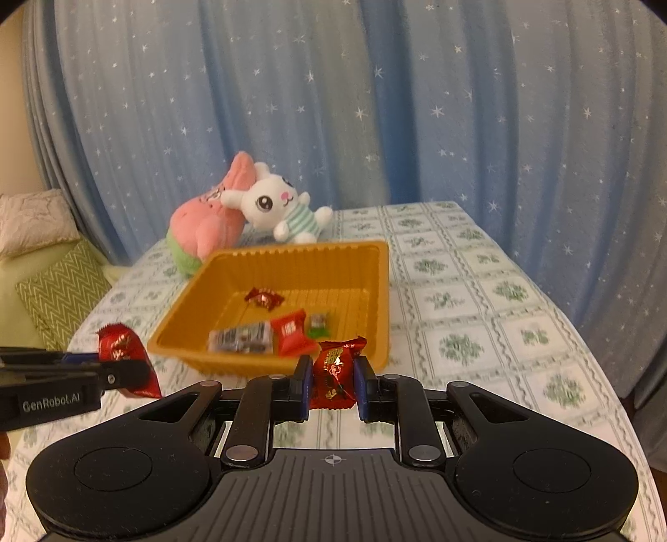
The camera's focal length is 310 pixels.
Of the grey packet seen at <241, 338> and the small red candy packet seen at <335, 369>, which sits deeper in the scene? I'd go with the grey packet.
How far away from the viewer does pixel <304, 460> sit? 5.6 centimetres or so.
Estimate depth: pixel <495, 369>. Roughly 29.7 centimetres from the viewpoint.
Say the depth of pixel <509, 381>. Close to 28.0 centimetres.
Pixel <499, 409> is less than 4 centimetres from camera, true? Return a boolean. false
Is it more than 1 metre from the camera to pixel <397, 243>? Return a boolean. false
